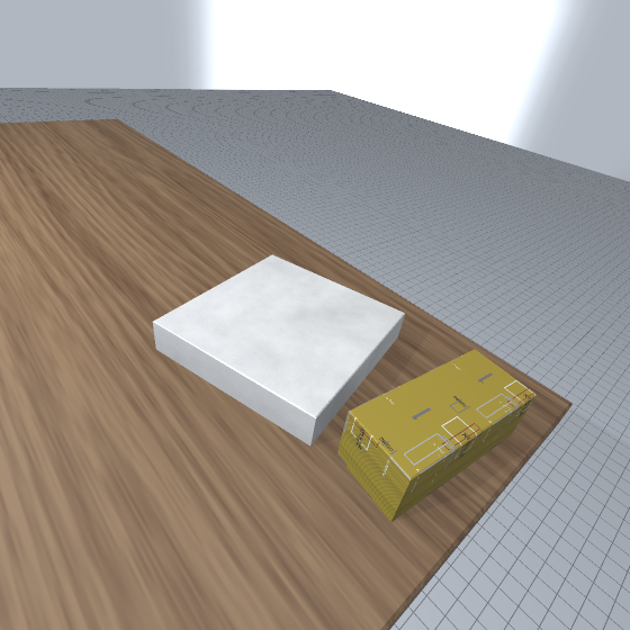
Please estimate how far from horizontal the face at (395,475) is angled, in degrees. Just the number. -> 90
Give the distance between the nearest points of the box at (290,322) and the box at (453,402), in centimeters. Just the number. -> 1.7
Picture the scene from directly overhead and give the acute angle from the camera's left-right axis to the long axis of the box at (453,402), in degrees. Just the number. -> 35
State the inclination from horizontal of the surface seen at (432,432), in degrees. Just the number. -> 0
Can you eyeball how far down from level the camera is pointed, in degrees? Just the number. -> 36
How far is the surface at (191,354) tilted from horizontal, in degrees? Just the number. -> 90
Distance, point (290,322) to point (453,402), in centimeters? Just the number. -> 13.4
